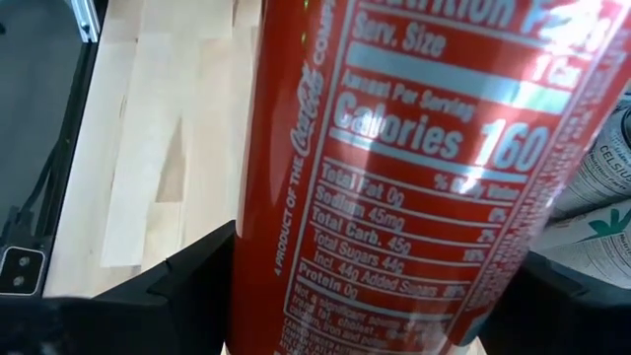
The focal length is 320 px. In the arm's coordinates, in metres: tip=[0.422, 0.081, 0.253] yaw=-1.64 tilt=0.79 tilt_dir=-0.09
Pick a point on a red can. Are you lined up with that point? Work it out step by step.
Red can: pixel (414, 168)
Going straight down, the gripper lands at: (352, 231)
Gap right in the image: about 0.002 m
Gap up in the image: about -0.006 m (measured in the arm's xy plane; from this camera angle, the point appears above the landing spot)
Image right, in the arm's axes = (cos(yaw), sin(yaw)) = (cos(-1.64), sin(-1.64)) = (-0.069, -0.998)
Image up, in the arm's axes = (-sin(yaw), cos(yaw)) = (0.998, -0.069)
Move = gap right * image right + gap up * image up = 0.002 * (-0.069, -0.998) + (-0.006) * (0.998, -0.069) = (-0.006, -0.002) m
New position = tip + move = (0.422, 0.081) + (-0.006, -0.002) = (0.416, 0.079) m
Distance to move = sqrt((-0.006)^2 + (-0.002)^2) = 0.006 m
Lined up (within 0.02 m)? 0.006 < 0.02, so yes
